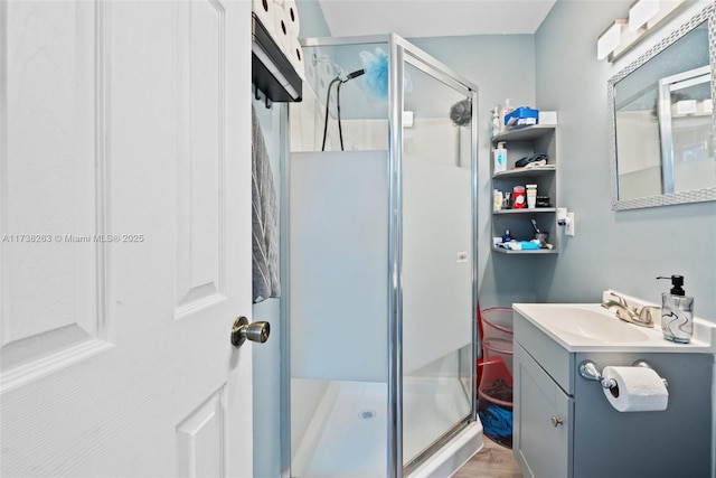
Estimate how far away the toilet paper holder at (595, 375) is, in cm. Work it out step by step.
Endpoints: (582, 377), (662, 377)
True size ≈ 23.2 cm
Apparent size = 662 − 582 = 80 px
Focal length ≈ 320 px
Depth = focal length × true size ÷ apparent size = 320 × 23.2 ÷ 80 = 92.8 cm
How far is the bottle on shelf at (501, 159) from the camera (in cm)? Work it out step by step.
Endpoints: (500, 142), (500, 172)
True size ≈ 20.1 cm
Apparent size = 172 − 142 = 30 px
Depth = focal length × true size ÷ apparent size = 320 × 20.1 ÷ 30 = 214.4 cm
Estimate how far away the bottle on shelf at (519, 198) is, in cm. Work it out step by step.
Endpoints: (518, 185), (518, 209)
True size ≈ 15.3 cm
Apparent size = 209 − 185 = 24 px
Depth = focal length × true size ÷ apparent size = 320 × 15.3 ÷ 24 = 204.0 cm
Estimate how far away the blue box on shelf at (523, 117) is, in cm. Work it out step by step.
Endpoints: (503, 118), (539, 114)
True size ≈ 21.7 cm
Apparent size = √((539 − 503)² + (118 − 114)²) = 36 px
Depth = focal length × true size ÷ apparent size = 320 × 21.7 ÷ 36 = 192.9 cm
